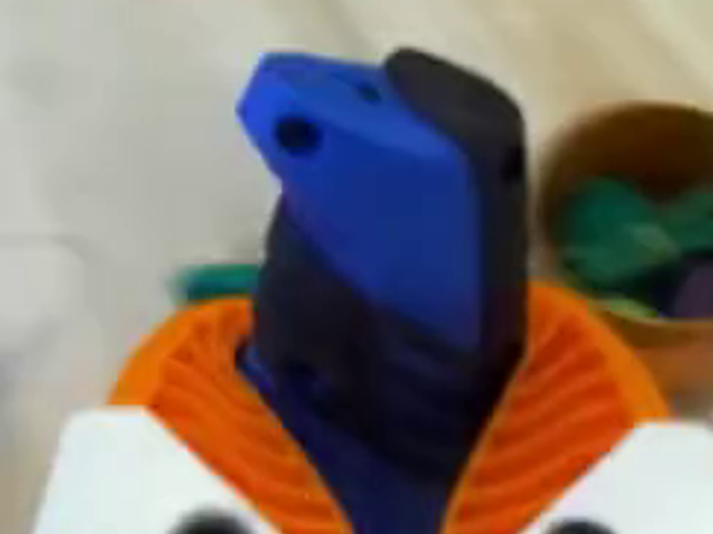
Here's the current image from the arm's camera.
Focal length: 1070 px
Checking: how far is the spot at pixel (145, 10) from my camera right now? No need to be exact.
About 74 centimetres.
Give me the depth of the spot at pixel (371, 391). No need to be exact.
Its depth is about 17 centimetres.
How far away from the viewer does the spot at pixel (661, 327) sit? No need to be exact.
I'd say 49 centimetres.
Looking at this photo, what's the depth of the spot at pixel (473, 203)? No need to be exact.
About 16 centimetres.
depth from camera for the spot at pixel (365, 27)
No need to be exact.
72 centimetres.
